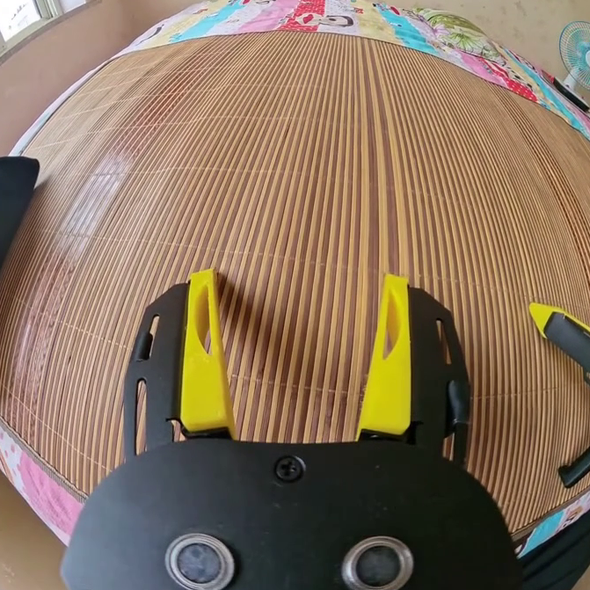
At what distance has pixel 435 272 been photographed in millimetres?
189

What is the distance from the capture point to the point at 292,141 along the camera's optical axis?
0.242 m

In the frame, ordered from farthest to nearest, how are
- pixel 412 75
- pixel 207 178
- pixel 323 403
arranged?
pixel 412 75, pixel 207 178, pixel 323 403

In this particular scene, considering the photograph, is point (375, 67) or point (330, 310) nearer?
point (330, 310)

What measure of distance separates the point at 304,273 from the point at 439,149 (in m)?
0.241

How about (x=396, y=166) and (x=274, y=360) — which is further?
(x=396, y=166)

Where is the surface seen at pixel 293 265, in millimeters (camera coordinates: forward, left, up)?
(190, 1, 23)

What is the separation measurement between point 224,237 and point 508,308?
0.261 meters

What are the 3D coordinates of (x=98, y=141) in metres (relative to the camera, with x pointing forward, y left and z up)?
(0.258, 0.302, 0.225)

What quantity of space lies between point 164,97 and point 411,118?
1.260ft

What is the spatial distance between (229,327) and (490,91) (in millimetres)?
712

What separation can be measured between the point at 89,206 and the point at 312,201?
25.5 cm

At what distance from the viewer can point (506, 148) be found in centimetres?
26.0

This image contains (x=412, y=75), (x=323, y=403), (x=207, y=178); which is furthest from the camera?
(x=412, y=75)

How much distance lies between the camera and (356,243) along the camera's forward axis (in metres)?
0.197

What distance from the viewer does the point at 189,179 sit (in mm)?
223

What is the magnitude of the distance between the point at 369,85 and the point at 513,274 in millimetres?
342

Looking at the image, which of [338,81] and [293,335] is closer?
[293,335]

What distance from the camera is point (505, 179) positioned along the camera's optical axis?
0.762ft

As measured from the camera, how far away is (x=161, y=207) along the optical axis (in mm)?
212

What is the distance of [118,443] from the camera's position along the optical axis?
0.478ft

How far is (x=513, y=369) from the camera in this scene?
0.516 ft

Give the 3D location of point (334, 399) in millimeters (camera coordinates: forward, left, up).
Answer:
(156, -26, -69)
